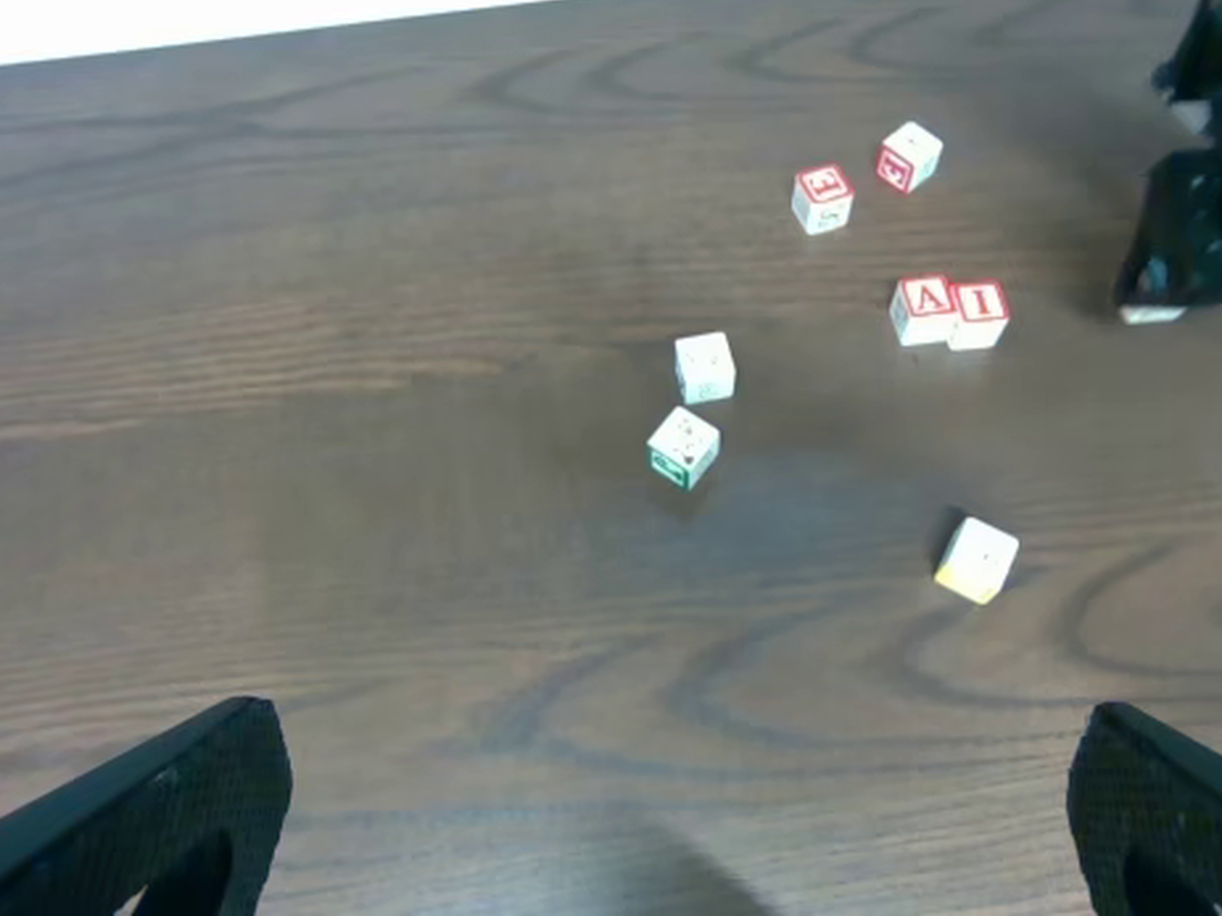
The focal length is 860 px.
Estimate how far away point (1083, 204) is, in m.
0.597
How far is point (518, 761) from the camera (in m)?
0.433
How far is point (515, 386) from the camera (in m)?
0.532
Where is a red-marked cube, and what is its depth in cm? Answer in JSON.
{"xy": [925, 310], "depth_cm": 52.0}
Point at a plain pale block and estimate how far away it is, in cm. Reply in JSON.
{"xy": [972, 571], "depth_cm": 44.9}
